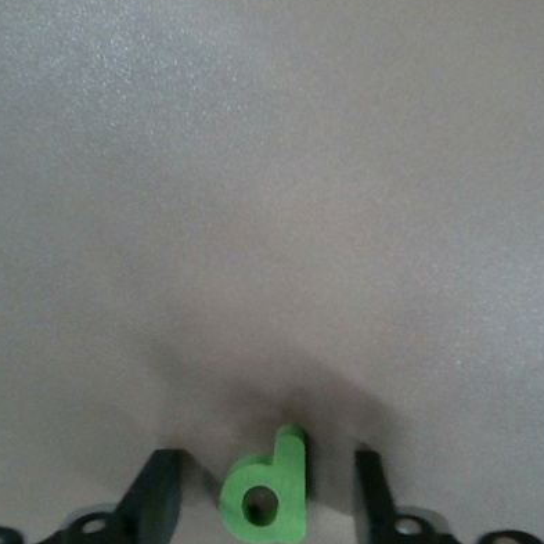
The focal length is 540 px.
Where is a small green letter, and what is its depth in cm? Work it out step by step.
Pixel: (263, 489)
Endpoints: (224, 484), (305, 484)
Apparent size = 305 - 224 = 81 px
Actual size ~ 2.2 cm
Distance from the camera = focal length * actual size / apparent size = 540 * 2.2 / 81 = 14.7 cm
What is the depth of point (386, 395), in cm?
15.0
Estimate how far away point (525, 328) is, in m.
0.146
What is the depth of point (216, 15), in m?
0.138
